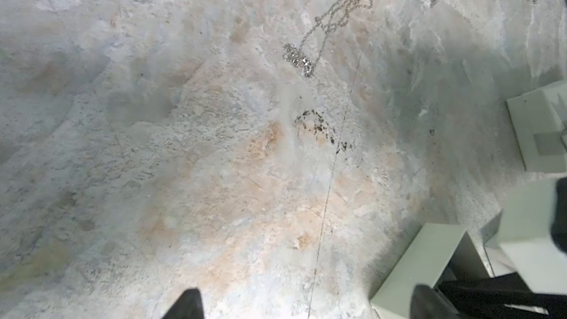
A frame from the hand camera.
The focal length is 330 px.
the box at (417, 268) left-right offset relative to the gripper	right by 3 inches
forward gap from fingertips along the approach axis to the box at (417, 268)	3 inches
